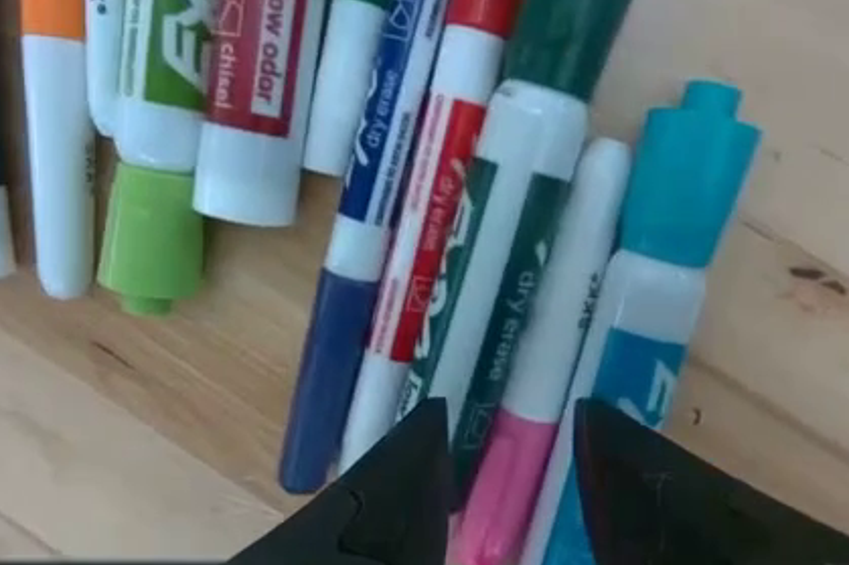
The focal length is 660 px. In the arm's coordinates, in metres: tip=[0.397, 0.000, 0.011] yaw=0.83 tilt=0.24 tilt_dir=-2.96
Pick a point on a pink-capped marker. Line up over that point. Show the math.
Pink-capped marker: at (489, 537)
Spot straight below the gripper: (518, 397)
Gap right in the image ≈ -0.005 m
Gap up in the image ≈ -0.027 m
Image right, in the arm's axes = (cos(yaw), sin(yaw)) = (cos(0.83), sin(0.83)) = (0.675, 0.738)
Image up, in the arm's axes = (-sin(yaw), cos(yaw)) = (-0.738, 0.675)
Move = gap right · image right + gap up · image up = -0.005 · (0.675, 0.738) + (-0.027) · (-0.738, 0.675) = (0.017, -0.022) m
Goal = tip + move = (0.397, 0.000) + (0.017, -0.022) = (0.414, -0.022) m
Length of the move = √(0.017² + (-0.022)²) = 0.028 m
Lined up already (within 0.02 m)? 0.028 ≥ 0.02, so no
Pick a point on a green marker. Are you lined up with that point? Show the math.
Green marker: at (150, 256)
Spot straight below the gripper: (518, 397)
Gap right in the image ≈ -0.070 m
Gap up in the image ≈ 0.024 m
Image right, in the arm's axes = (cos(yaw), sin(yaw)) = (cos(0.83), sin(0.83)) = (0.675, 0.738)
Image up, in the arm's axes = (-sin(yaw), cos(yaw)) = (-0.738, 0.675)
Move = gap right · image right + gap up · image up = -0.070 · (0.675, 0.738) + 0.024 · (-0.738, 0.675) = (-0.065, -0.035) m
Goal = tip + move = (0.397, 0.000) + (-0.065, -0.035) = (0.332, -0.035) m
Length of the move = √((-0.065)² + (-0.035)²) = 0.074 m
Lined up (within 0.02 m)? 0.074 ≥ 0.02, so no
